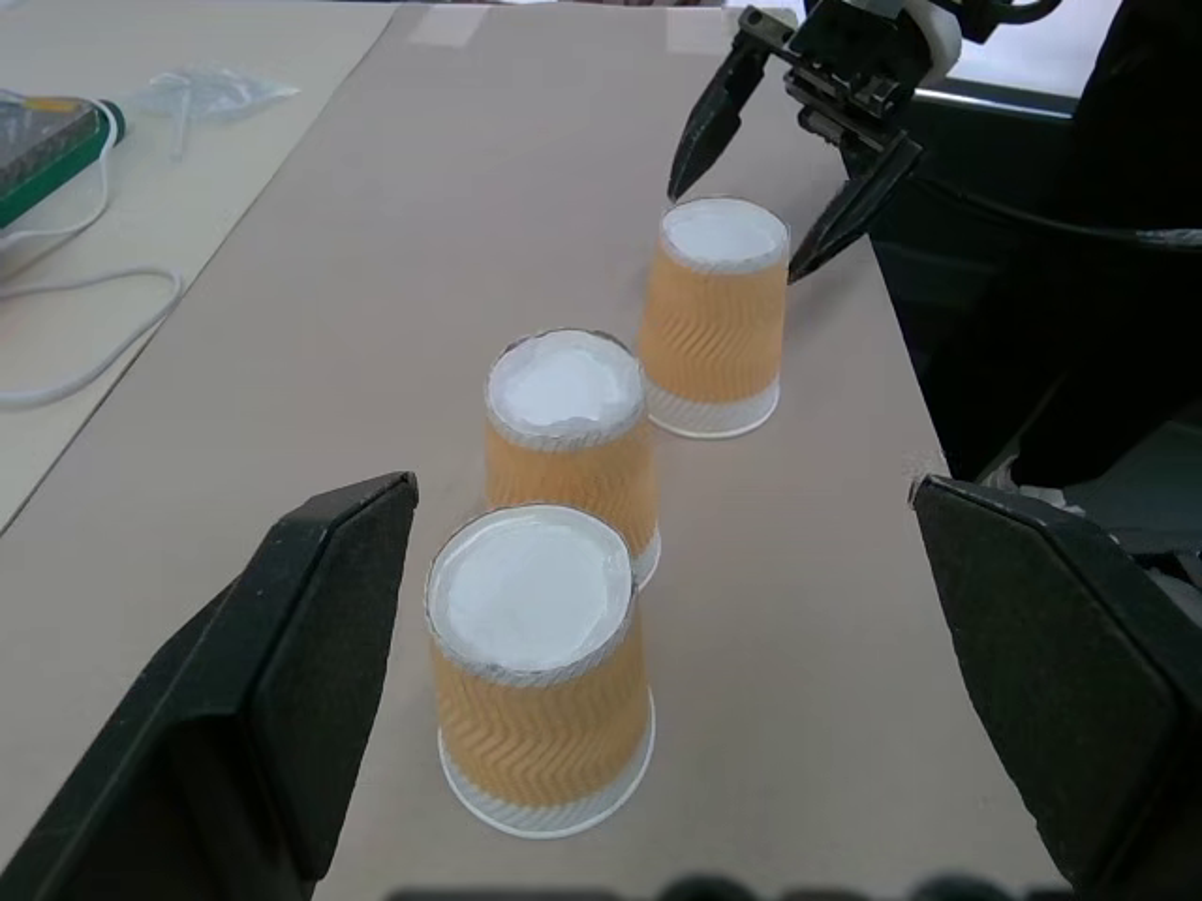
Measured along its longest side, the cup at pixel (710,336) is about 10.1cm.
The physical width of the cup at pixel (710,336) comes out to 5.7cm.
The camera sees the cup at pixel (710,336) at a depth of 29.6cm.
